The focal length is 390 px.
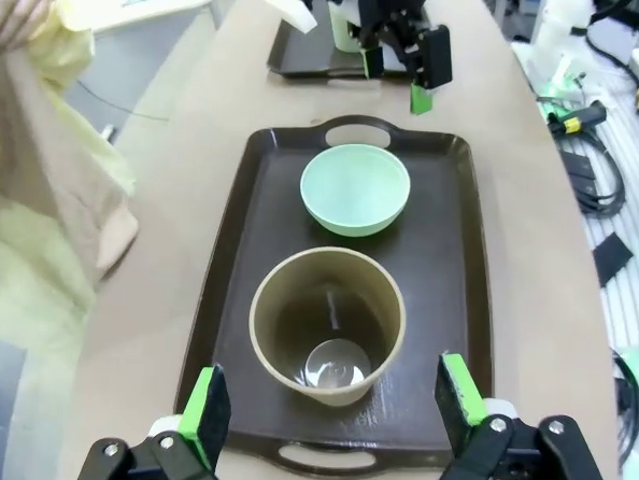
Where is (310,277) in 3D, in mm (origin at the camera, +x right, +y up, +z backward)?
(-6, -25, -258)

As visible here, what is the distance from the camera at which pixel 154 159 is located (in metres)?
0.53

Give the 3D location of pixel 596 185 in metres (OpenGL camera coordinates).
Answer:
(0.536, 0.106, -0.618)

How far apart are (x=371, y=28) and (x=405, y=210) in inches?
8.12

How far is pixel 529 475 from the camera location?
3.25 inches

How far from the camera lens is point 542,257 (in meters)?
0.40

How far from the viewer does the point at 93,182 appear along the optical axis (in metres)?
0.41

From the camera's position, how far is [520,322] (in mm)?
363

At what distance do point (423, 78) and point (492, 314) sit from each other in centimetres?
24.4

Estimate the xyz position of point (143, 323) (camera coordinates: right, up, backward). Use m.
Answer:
(-0.194, -0.092, -0.395)

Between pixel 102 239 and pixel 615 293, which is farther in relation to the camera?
pixel 615 293

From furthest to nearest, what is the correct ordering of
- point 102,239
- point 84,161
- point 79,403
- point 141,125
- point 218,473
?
point 141,125, point 102,239, point 84,161, point 79,403, point 218,473

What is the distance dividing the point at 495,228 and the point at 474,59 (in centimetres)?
36.9

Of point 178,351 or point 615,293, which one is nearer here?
point 178,351

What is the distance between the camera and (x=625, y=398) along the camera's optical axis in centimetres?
38.7

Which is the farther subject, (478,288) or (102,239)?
(102,239)

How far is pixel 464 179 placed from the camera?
44.6 centimetres

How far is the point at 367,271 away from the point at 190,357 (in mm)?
206

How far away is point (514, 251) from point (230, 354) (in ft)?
1.08

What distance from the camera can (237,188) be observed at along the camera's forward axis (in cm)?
45.3

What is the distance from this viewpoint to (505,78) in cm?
57.9

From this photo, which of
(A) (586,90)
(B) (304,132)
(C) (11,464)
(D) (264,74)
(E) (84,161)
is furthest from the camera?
(C) (11,464)

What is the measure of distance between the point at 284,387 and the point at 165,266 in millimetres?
202
